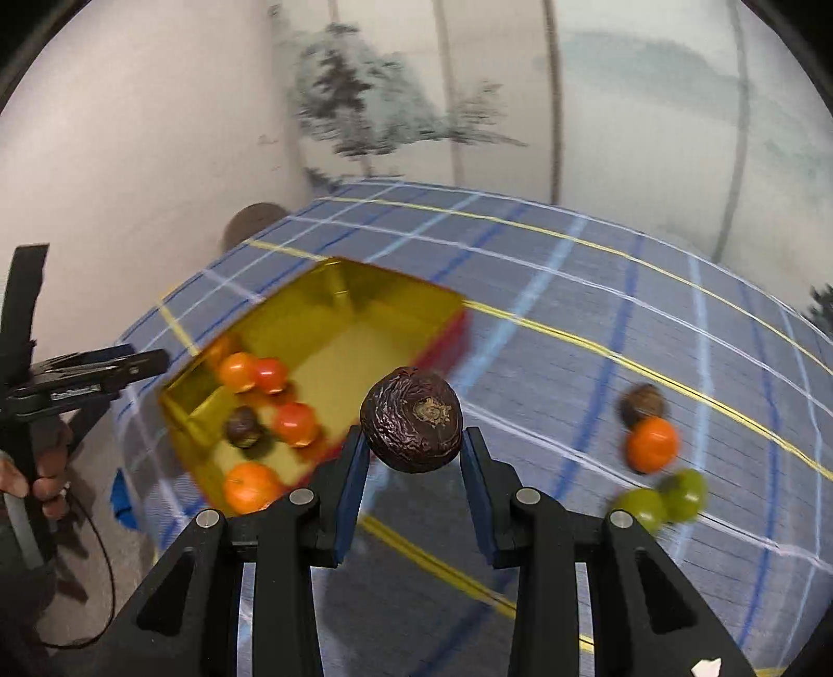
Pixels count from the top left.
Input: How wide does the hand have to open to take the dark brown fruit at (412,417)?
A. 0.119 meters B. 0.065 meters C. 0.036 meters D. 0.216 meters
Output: C. 0.036 meters
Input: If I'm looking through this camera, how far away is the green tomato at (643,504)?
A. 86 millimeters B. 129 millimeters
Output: B. 129 millimeters
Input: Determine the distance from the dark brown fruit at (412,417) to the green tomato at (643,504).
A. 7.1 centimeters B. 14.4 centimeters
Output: B. 14.4 centimeters
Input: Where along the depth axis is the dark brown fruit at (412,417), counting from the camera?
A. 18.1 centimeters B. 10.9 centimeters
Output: B. 10.9 centimeters
